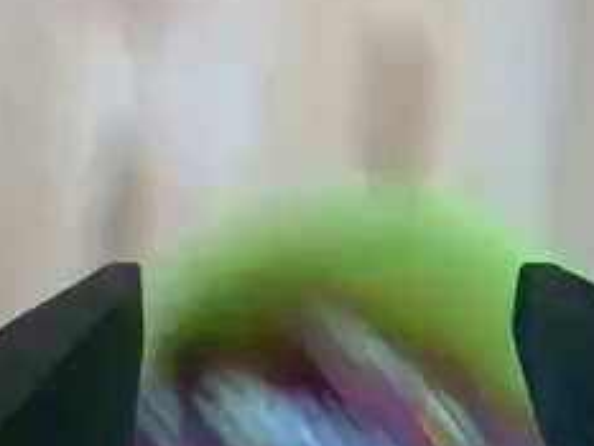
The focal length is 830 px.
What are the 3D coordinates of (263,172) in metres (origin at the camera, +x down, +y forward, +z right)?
(-0.019, 0.308, -0.013)

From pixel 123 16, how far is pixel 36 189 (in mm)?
73

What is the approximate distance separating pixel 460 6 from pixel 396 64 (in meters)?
0.040

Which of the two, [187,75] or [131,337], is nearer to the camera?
[131,337]

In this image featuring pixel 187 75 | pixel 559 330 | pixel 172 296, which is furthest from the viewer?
pixel 187 75

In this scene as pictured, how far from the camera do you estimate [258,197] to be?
1.005ft

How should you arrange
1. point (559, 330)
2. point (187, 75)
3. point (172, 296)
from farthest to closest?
point (187, 75)
point (172, 296)
point (559, 330)

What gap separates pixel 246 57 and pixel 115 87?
5.1cm

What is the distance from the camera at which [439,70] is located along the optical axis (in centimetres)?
33.3

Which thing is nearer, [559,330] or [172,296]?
[559,330]

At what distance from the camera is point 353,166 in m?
0.317

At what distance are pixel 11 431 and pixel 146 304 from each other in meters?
0.226

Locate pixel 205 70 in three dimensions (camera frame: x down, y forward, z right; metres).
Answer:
(-0.058, 0.309, -0.035)

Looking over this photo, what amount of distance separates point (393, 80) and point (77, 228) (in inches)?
5.32

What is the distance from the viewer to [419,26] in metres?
0.334

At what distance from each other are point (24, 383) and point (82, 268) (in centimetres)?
22.2

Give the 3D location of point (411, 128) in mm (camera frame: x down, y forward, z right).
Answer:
(-37, 326, 45)

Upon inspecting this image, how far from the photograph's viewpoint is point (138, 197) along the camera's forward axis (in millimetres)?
296

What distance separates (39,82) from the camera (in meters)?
0.293

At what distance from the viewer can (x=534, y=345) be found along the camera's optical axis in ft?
0.340

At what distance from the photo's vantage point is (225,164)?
1.002 ft

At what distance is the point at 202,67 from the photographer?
0.309 metres
